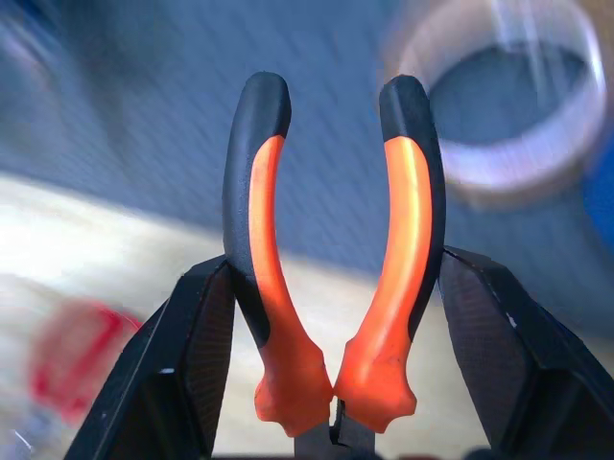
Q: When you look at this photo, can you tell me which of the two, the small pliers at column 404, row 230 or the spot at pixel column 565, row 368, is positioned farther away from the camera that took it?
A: The farther one is the small pliers at column 404, row 230.
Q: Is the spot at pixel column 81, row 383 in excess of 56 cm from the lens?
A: No
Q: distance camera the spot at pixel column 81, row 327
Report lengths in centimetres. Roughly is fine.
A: Somewhere near 32 cm.
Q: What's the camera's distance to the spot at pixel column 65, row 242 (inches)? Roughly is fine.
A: It's about 15 in away.
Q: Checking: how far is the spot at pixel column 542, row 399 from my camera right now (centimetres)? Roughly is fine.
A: Approximately 6 cm.
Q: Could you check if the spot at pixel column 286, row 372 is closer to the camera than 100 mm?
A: Yes
